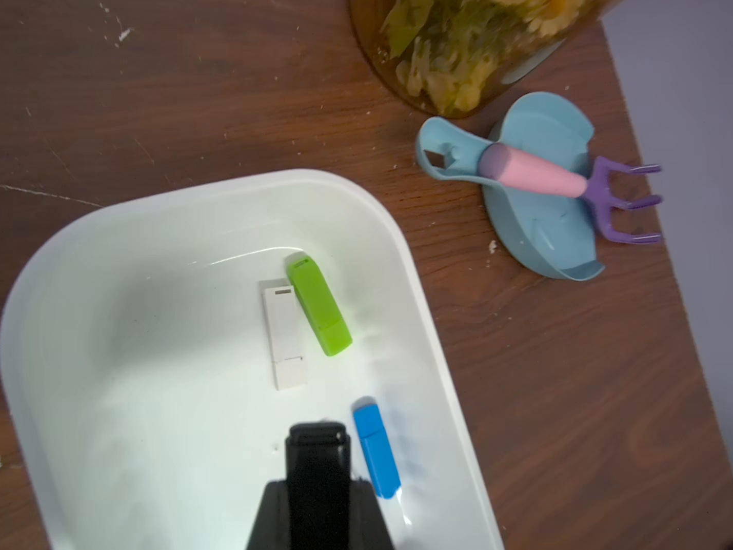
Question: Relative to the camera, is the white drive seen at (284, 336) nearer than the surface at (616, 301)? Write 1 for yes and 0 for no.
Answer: 1

